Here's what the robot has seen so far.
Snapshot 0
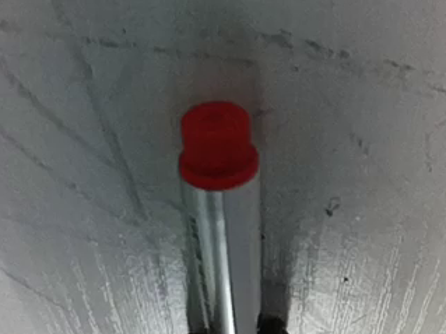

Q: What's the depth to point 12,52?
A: 0.065 m
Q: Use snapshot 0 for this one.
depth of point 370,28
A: 0.060 m
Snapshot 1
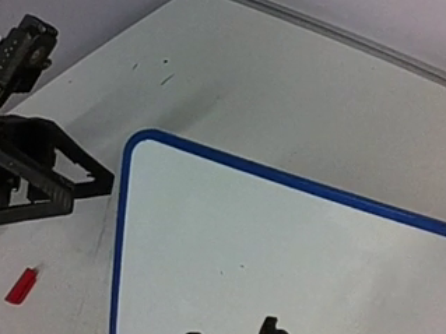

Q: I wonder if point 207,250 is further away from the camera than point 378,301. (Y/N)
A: Y
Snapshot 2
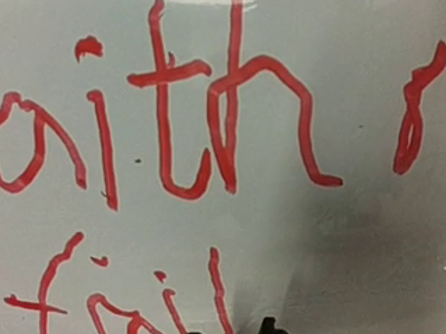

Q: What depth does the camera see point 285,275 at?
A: 0.126 m
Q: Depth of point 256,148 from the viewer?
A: 0.111 m
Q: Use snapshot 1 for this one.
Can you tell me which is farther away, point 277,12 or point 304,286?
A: point 277,12
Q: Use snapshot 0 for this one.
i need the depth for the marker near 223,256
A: 0.072 m
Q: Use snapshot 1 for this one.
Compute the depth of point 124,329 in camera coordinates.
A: 0.327 m
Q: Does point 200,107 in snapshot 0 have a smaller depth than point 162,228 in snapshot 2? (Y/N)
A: Y
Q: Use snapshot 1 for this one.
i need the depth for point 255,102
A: 0.566 m
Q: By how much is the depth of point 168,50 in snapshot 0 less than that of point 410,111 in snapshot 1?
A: 0.452 m
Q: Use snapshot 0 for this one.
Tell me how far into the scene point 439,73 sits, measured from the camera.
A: 0.063 m
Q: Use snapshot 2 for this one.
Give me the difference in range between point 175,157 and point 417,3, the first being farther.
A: 0.025 m
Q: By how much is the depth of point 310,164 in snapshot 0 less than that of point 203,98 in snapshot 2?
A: 0.033 m
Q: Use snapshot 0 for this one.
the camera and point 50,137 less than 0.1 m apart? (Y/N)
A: Y
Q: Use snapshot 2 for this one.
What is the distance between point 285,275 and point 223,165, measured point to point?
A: 0.036 m
